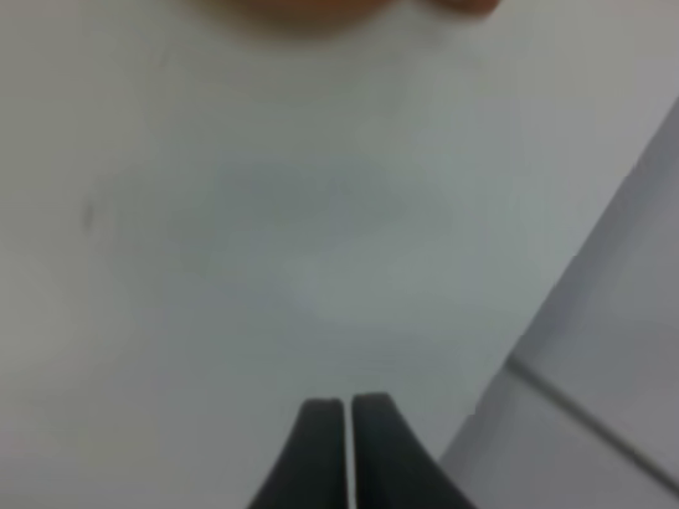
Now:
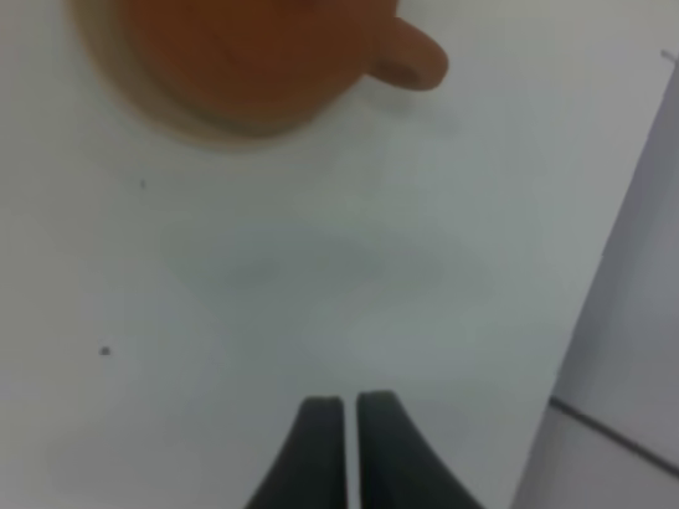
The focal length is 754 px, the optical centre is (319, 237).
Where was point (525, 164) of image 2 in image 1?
[539, 123]
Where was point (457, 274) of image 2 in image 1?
[449, 217]
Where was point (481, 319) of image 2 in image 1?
[460, 267]
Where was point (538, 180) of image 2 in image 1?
[546, 143]
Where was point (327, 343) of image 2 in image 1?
[311, 255]
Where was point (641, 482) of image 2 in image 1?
[577, 449]
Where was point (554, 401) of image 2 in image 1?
[507, 361]
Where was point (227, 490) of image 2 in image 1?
[183, 379]
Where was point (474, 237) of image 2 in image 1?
[474, 185]
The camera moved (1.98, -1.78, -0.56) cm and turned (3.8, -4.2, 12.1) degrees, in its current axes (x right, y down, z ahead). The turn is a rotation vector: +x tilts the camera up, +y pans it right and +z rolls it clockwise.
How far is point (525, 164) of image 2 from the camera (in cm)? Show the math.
In image 1: (539, 123)
Lens distortion: small
Without the rotation = (539, 123) rotated by (-3.8, 4.2, -12.1) degrees = (573, 121)
Shift in x = 573 - 525 = 48 px
Pixels from centre = 573 - 319 = 254 px
Depth = (focal length * move right - pixels from centre * move ahead) / shift = (754 * 1.98 - 254 * (-0.56)) / 48 = (1492.92 - (-142.24)) / 48 = 1635.16 / 48 = 34.1 cm
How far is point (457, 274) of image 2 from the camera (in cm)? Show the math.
In image 1: (449, 217)
Lens distortion: small
Without the rotation = (449, 217) rotated by (-3.8, 4.2, -12.1) degrees = (504, 234)
Shift in x = 504 - 457 = 47 px
Pixels from centre = 504 - 319 = 185 px
Depth = (focal length * move right - pixels from centre * move ahead) / shift = (754 * 1.98 - 185 * (-0.56)) / 47 = (1492.92 - (-103.6)) / 47 = 1596.52 / 47 = 34.0 cm
